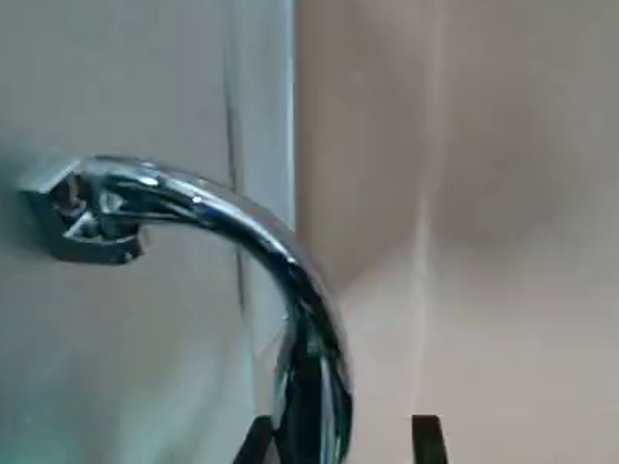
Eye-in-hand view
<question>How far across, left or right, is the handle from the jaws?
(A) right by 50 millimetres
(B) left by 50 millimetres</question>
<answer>(B)</answer>
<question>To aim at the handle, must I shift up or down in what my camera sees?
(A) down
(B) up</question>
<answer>(B)</answer>
